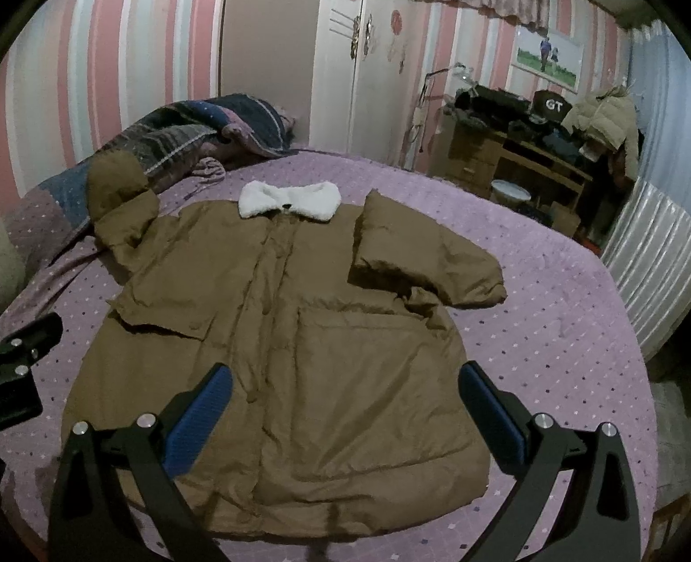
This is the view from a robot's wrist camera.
Input: Looking at this photo, is the point at (461,215) or the point at (494,403) farther from where the picture was taken?
Output: point at (461,215)
Input: Please report the distance between the lens and the point at (375,434). [millimetres] Roughly is fine. Just the number.
Output: 240
Input: In this image, which is closer: the point at (317,268) or the point at (441,175)?
Output: point at (317,268)
